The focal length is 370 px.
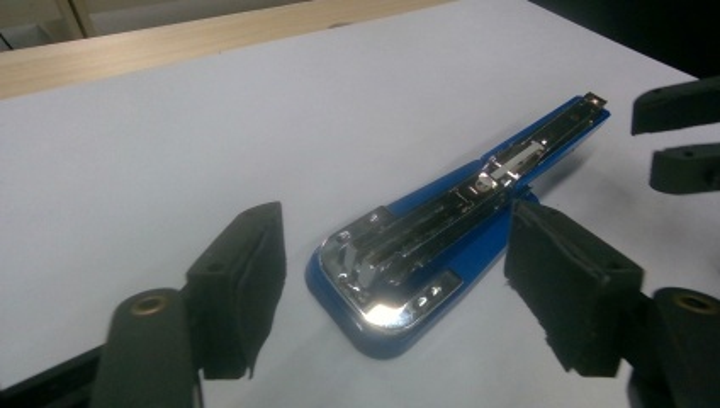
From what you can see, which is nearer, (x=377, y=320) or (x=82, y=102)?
(x=377, y=320)

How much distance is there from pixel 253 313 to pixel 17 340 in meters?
0.122

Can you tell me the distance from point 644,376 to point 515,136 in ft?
0.552

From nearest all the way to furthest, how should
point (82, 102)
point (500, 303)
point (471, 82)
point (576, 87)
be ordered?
point (500, 303)
point (82, 102)
point (471, 82)
point (576, 87)

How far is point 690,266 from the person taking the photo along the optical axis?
20.8 centimetres

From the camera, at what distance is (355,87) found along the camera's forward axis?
27.9 cm

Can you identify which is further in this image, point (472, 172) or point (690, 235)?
point (690, 235)

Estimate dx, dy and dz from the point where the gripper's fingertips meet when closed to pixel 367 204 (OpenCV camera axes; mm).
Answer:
(-6, -7, 89)

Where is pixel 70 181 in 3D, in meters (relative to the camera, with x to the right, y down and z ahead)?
(-0.146, -0.012, 0.184)

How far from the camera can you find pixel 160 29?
13.10 inches

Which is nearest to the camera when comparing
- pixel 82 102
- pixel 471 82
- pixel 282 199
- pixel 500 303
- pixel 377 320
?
pixel 377 320

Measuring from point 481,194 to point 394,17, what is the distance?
10.76 inches

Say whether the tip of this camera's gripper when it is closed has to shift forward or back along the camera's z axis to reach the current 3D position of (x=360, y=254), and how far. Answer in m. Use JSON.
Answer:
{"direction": "forward", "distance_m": 0.022}

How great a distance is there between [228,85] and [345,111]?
83mm

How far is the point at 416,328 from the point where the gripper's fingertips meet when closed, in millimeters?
57

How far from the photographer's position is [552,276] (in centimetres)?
7.8

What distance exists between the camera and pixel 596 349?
0.069m

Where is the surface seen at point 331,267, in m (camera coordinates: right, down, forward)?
(-0.012, 0.027, 0.155)

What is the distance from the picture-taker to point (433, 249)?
0.156 m

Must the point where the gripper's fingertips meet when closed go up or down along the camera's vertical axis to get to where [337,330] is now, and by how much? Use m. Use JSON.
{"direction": "down", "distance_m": 0.046}

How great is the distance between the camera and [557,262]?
76 mm

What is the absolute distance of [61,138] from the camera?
202 millimetres

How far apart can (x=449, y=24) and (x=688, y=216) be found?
27.3 cm

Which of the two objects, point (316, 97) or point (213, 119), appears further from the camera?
point (316, 97)

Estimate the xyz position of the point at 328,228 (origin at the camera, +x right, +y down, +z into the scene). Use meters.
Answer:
(-0.016, 0.012, 0.189)

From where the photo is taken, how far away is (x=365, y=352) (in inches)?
5.86

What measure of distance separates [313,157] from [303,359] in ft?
0.387
